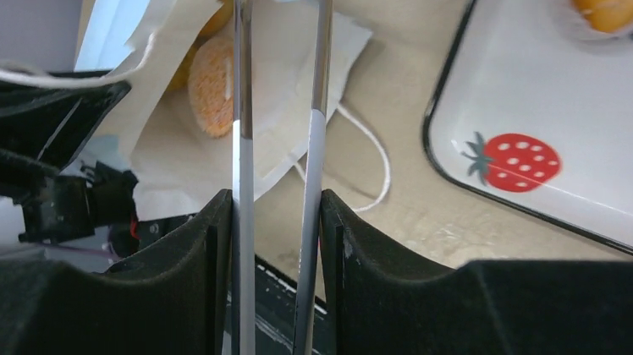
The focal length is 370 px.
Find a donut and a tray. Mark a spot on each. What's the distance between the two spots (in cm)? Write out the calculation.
Donut: at (210, 84), depth: about 41.1 cm
Tray: at (529, 120), depth: about 27.1 cm
Gap across the image: about 27.1 cm
Depth gap = 41.1 - 27.1 = 14.0 cm
Total distance = sqrt(gap across the image^2 + depth gap^2) = sqrt(27.1^2 + 14.0^2) = 30.5 cm
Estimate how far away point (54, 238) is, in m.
0.456
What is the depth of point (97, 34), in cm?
41.4
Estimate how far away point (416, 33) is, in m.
0.318
